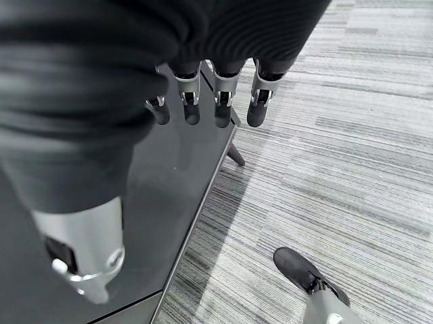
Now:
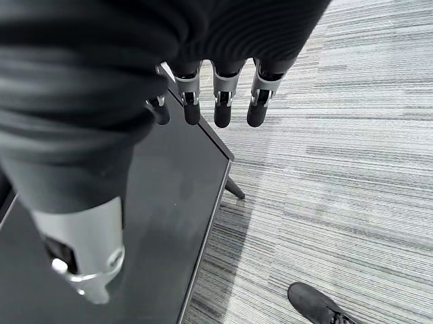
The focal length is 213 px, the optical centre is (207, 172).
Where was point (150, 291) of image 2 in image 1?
[146, 244]
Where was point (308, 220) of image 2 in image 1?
[305, 192]
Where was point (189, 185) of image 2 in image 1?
[191, 148]
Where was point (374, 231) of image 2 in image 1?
[367, 209]
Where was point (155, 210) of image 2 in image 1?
[155, 170]
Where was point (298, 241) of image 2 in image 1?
[291, 210]
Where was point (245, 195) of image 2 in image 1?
[246, 162]
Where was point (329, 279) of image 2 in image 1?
[315, 248]
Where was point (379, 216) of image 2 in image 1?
[376, 195]
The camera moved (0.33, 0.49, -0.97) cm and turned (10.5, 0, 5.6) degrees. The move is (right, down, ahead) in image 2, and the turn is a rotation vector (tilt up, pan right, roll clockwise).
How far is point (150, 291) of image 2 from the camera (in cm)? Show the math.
Match in image 1: (146, 244)
Lens distortion: small
Corrected for the turn = (146, 244) rotated by (-10.5, 0, -5.6) degrees = (151, 297)
Shift in y = 297 - 291 = 6 px, too small to triangulate
Estimated depth ≈ 32.6 cm
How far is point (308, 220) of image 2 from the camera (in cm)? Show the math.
Match in image 1: (305, 192)
Lens distortion: small
Corrected for the turn = (305, 192) rotated by (-10.5, 0, -5.6) degrees = (311, 222)
Shift in x = 311 - 308 = 3 px, too small to triangulate
Estimated depth ≈ 57.0 cm
